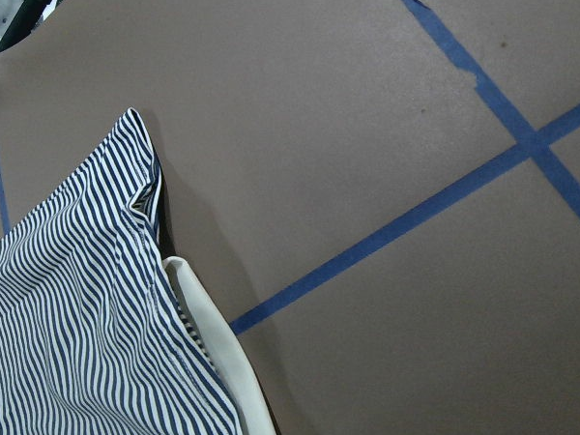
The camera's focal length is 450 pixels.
The distance between the lens and the point at (414, 397) is 231 millimetres.
Measured point to point, the point at (414, 397) and the point at (305, 366) are 63 millimetres apart.
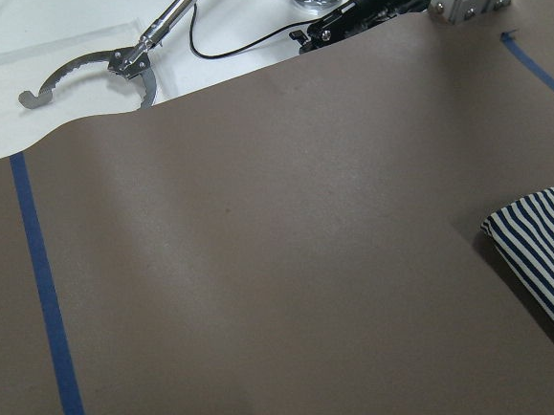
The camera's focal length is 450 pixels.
The distance between the lens and the point at (513, 243) is 269 millimetres.
Measured point to point, the point at (513, 243) and the point at (258, 328) are 161 millimetres apart.
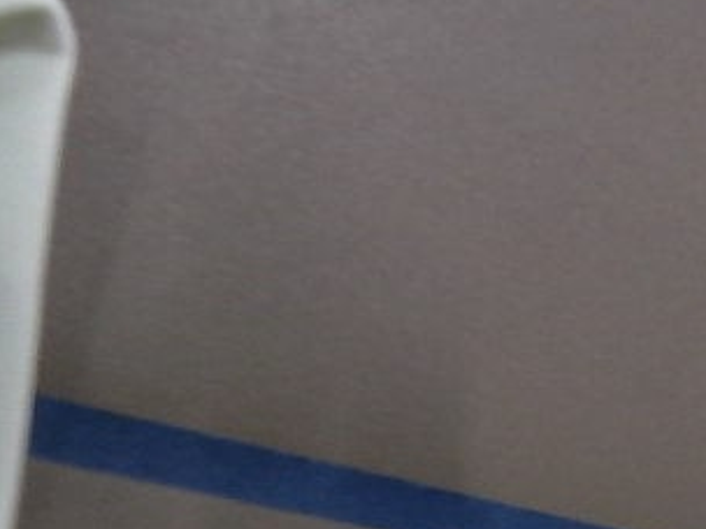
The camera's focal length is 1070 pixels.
The distance between the lens and the point at (365, 82) is 200 millimetres.
Measured point to point, the point at (690, 226) and the point at (635, 19) are 45 millimetres apart.
